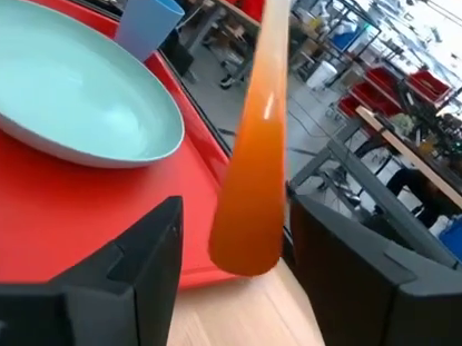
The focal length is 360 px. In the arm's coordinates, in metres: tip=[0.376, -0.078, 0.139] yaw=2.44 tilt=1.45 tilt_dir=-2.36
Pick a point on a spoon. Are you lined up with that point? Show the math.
Spoon: pixel (247, 227)
Going straight down, the gripper lands at: (235, 209)
Gap right in the picture ≈ 0.000 m
Gap up in the picture ≈ -0.012 m
Picture right, in the arm's axes = (cos(yaw), sin(yaw)) = (cos(2.44), sin(2.44)) = (-0.764, 0.645)
Picture up, in the arm's axes = (-sin(yaw), cos(yaw)) = (-0.645, -0.764)
Move = gap right · picture right + gap up · picture up = 0.000 · (-0.764, 0.645) + (-0.012) · (-0.645, -0.764) = (0.008, 0.009) m
Goal = tip + move = (0.376, -0.078) + (0.008, 0.009) = (0.384, -0.069) m
Length of the move = √(0.008² + 0.009²) = 0.012 m
Lined up (within 0.02 m)? 0.012 < 0.02, so yes
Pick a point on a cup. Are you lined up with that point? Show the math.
Cup: pixel (153, 12)
Going straight down, the gripper lands at: (235, 209)
Gap right in the picture ≈ -0.060 m
Gap up in the picture ≈ 0.419 m
Picture right, in the arm's axes = (cos(yaw), sin(yaw)) = (cos(2.44), sin(2.44)) = (-0.764, 0.645)
Picture up, in the arm's axes = (-sin(yaw), cos(yaw)) = (-0.645, -0.764)
Move = gap right · picture right + gap up · picture up = -0.060 · (-0.764, 0.645) + 0.419 · (-0.645, -0.764) = (-0.224, -0.359) m
Goal = tip + move = (0.376, -0.078) + (-0.224, -0.359) = (0.152, -0.437) m
Length of the move = √((-0.224)² + (-0.359)²) = 0.423 m
Lined up (within 0.02 m)? 0.423 ≥ 0.02, so no
